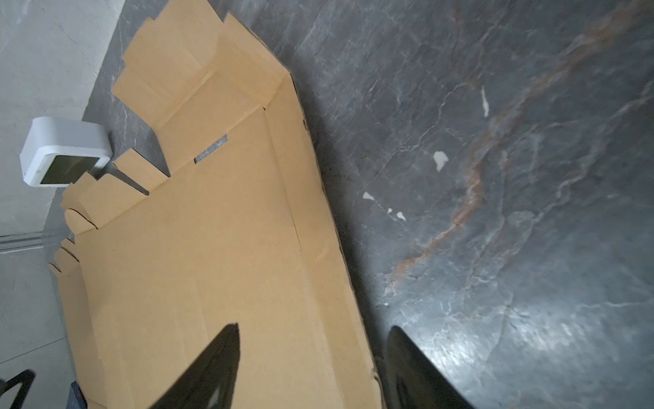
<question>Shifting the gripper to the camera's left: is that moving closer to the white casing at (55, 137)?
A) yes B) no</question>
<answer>A</answer>
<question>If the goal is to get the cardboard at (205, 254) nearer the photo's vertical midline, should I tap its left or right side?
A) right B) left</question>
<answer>B</answer>
